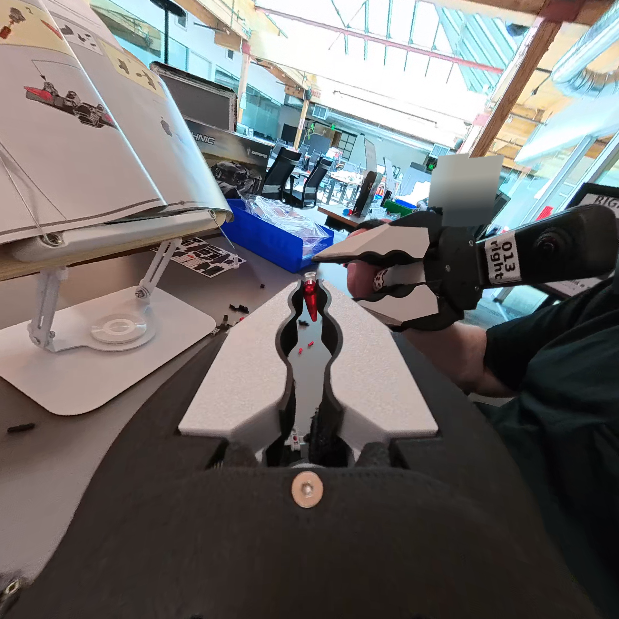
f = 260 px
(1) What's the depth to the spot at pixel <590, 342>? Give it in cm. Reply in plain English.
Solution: It's roughly 24.3 cm from the lens.
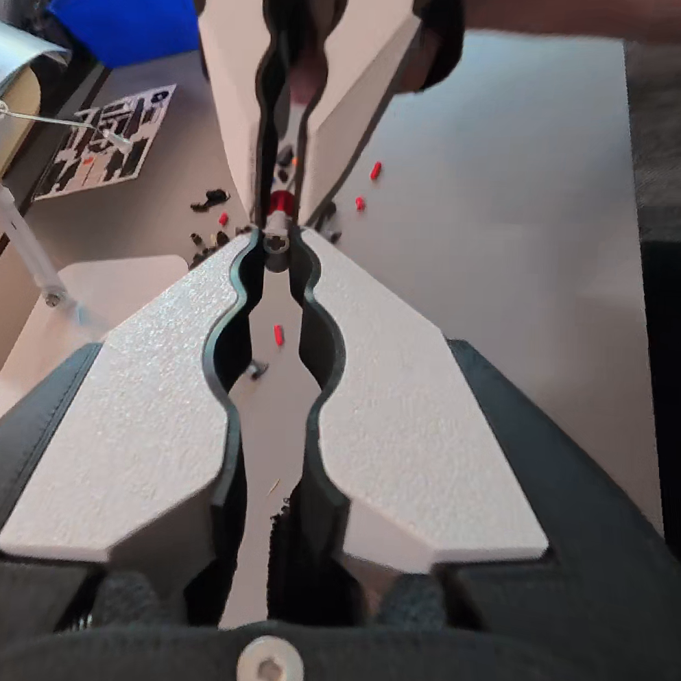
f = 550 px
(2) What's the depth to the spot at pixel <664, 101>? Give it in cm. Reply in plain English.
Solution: It's roughly 130.2 cm from the lens.
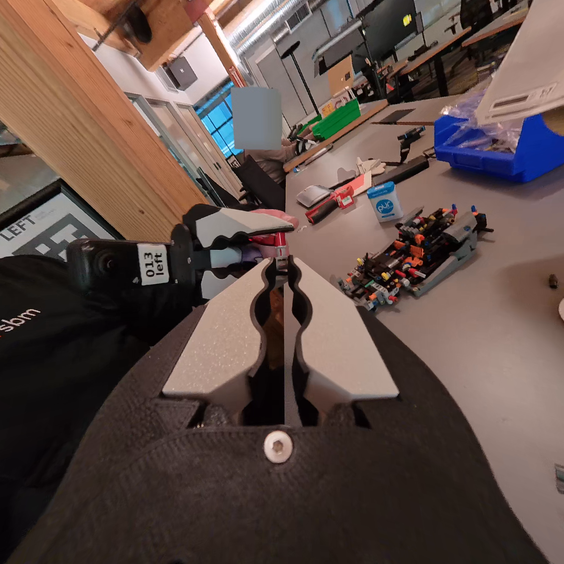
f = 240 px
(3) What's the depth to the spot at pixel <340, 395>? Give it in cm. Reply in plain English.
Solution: It's roughly 6.4 cm from the lens.
